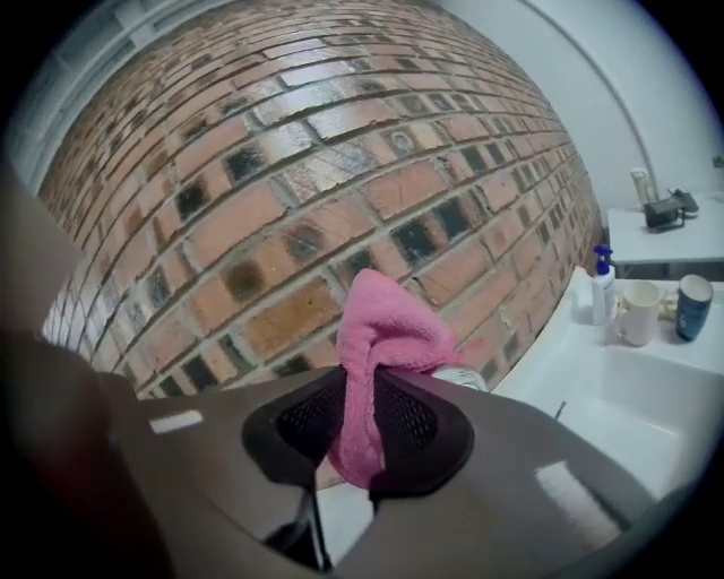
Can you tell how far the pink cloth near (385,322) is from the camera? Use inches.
3.9 inches

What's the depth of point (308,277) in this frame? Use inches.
6.5 inches

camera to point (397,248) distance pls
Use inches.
7.1 inches

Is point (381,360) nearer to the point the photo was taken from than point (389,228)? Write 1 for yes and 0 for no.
1

